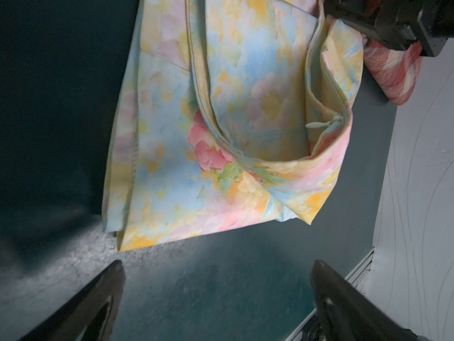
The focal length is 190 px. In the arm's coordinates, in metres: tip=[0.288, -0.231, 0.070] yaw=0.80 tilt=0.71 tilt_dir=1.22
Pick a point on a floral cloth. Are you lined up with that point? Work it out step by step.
Floral cloth: pixel (233, 118)
Where the gripper would land if lowered straight down: (178, 235)
Error right in the image ≈ 0.048 m
Error up in the image ≈ 0.072 m
Image right, in the arm's axes = (cos(yaw), sin(yaw)) = (cos(0.80), sin(0.80)) = (0.697, 0.717)
Image up, in the arm's axes = (-sin(yaw), cos(yaw)) = (-0.717, 0.697)
Move = error right × image right + error up × image up = 0.048 × (0.697, 0.717) + 0.072 × (-0.717, 0.697) = (-0.018, 0.085) m
Goal = tip + move = (0.288, -0.231) + (-0.018, 0.085) = (0.270, -0.146) m
Distance to move = √((-0.018)² + 0.085²) = 0.087 m
Lined up (within 0.02 m)? 0.087 ≥ 0.02, so no
